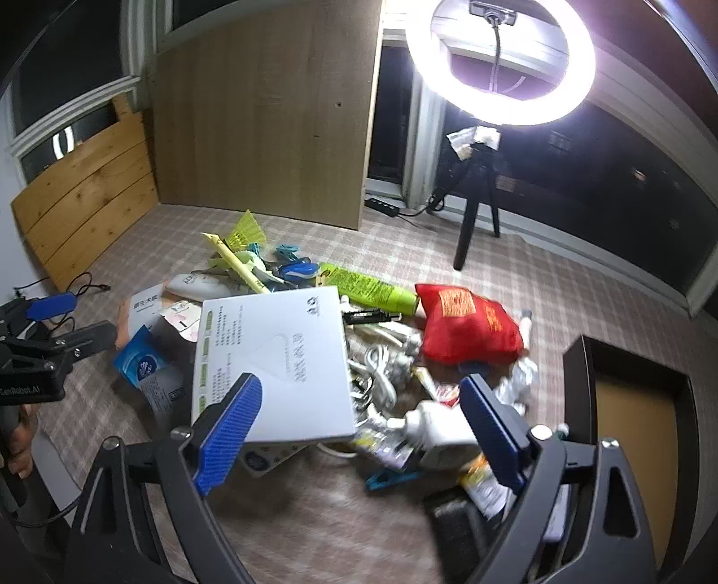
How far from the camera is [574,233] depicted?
1.493 feet

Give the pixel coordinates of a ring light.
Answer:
(503,59)

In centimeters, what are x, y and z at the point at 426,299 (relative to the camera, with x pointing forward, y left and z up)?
(30.4, -7.5, -0.1)

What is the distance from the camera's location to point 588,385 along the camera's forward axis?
0.21 m

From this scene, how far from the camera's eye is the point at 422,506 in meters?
0.19

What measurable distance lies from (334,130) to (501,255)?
344 millimetres

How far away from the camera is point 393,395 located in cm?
23.2

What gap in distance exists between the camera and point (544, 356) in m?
0.29

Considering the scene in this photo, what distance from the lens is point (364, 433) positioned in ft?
0.72

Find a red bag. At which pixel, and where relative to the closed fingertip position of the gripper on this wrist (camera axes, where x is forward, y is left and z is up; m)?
(467, 328), offset (0.127, -0.105, 0.007)

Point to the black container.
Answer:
[633, 404]

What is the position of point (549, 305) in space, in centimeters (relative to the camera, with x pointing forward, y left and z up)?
(35.3, -29.4, -1.0)

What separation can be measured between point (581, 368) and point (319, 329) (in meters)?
0.30

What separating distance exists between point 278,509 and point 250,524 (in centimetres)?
3.2

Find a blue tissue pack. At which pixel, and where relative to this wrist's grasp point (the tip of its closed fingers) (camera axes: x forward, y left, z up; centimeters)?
[142, 364], offset (10.3, 24.4, -3.7)

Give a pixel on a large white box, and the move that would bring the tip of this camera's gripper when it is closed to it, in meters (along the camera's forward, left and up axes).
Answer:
(274,355), offset (0.054, 0.060, -0.003)

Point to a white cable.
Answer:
[382,364]

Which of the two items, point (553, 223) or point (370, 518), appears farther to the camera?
point (553, 223)

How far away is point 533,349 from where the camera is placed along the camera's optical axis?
0.30m

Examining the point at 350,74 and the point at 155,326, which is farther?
the point at 350,74

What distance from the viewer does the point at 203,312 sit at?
0.20 meters

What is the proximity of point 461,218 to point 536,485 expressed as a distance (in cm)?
51.9

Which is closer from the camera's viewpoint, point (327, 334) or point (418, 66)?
point (327, 334)
